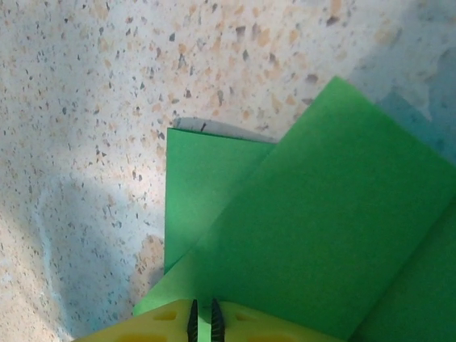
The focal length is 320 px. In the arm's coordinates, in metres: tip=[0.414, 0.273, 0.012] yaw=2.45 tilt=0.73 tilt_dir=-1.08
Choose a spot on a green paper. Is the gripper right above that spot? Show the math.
Green paper: pixel (407, 335)
Going straight down, the gripper lands at: (206, 314)
Gap right in the picture ≈ 0.049 m
Gap up in the picture ≈ 0.015 m (measured in the arm's xy plane; from this camera angle, the point appears below the landing spot)
Picture right, in the arm's axes = (cos(yaw), sin(yaw)) = (cos(2.45), sin(2.45)) = (-0.770, 0.638)
Picture up, in the arm's axes = (-sin(yaw), cos(yaw)) = (-0.638, -0.770)
Move = gap right × picture right + gap up × picture up = 0.049 × (-0.770, 0.638) + 0.015 × (-0.638, -0.770) = (-0.047, 0.020) m
Target = tip + move = (0.414, 0.273) + (-0.047, 0.020) = (0.367, 0.293) m
Length of the move = √((-0.047)² + 0.020²) = 0.051 m
Lined up (within 0.02 m)? 0.051 ≥ 0.02, so no
